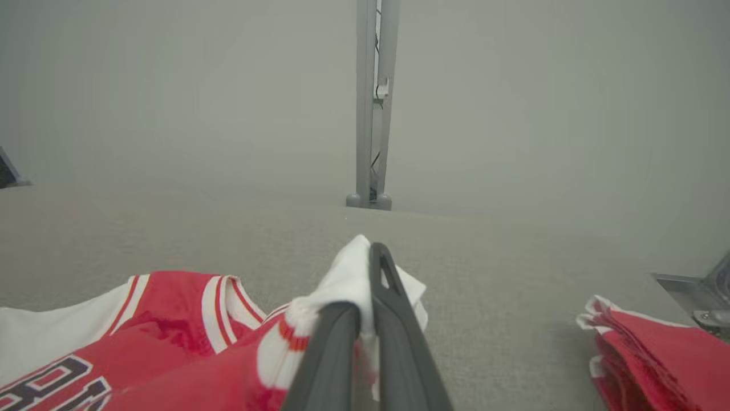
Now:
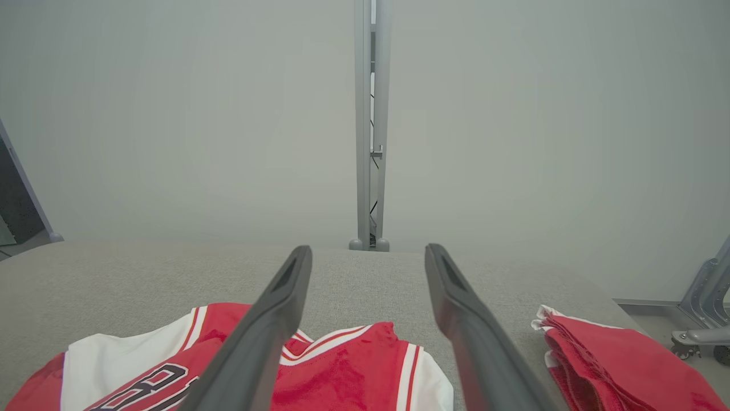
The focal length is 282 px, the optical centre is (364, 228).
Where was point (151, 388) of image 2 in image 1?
[36, 394]
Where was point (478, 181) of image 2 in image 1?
[501, 130]
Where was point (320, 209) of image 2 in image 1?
[313, 159]
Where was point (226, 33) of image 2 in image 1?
out of view
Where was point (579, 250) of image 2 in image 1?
[605, 217]
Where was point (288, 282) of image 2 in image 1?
on the gripper
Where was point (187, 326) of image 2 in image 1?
[120, 303]
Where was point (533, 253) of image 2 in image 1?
[553, 218]
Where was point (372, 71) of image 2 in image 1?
out of view
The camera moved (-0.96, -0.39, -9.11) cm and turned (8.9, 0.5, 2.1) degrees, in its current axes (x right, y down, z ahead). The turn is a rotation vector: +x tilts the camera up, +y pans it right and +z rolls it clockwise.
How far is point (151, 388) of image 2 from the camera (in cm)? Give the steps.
Match in image 1: (36, 394)
Lens distortion: too large to triangulate
Depth ≈ 21.4 cm
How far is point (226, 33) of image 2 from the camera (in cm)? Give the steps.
Match in image 1: out of view, so can't triangulate
Depth ≈ 61.0 cm
